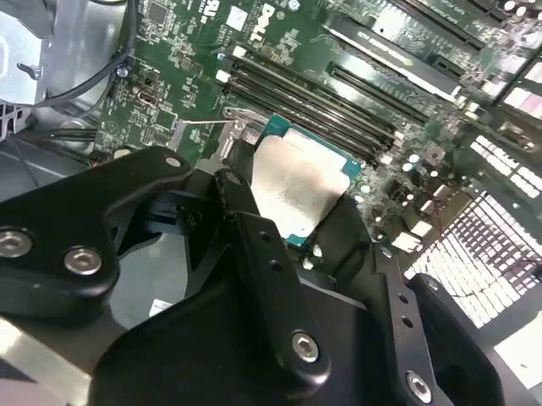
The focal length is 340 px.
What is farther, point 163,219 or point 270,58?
point 270,58

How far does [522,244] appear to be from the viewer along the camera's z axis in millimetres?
222

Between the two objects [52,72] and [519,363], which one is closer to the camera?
[519,363]

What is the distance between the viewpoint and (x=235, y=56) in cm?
24.2

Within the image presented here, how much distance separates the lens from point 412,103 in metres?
0.27

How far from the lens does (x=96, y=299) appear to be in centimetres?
5.8

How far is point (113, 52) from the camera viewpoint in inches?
10.55

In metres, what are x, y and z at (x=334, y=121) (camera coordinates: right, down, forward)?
(0.054, -0.067, 0.281)

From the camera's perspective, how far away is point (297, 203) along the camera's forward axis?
14.9 cm

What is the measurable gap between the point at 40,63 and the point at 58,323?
0.612 ft

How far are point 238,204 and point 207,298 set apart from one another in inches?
1.33

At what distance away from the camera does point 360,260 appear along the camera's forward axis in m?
0.12

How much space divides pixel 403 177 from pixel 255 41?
6.96 inches

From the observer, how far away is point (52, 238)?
0.06 m

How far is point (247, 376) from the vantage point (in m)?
0.06

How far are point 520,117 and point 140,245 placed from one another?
27.6cm

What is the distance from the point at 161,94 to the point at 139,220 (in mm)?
204

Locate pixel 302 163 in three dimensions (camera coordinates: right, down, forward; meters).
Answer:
(0.014, -0.016, 0.139)

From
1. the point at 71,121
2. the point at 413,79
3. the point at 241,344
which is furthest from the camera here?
the point at 71,121

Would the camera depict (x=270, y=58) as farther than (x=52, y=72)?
No

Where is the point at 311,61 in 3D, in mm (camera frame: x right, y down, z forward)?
(32, -108, 257)

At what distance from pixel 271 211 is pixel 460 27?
0.21 m

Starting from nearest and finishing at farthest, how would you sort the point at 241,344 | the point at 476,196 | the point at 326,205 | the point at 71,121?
the point at 241,344
the point at 326,205
the point at 476,196
the point at 71,121
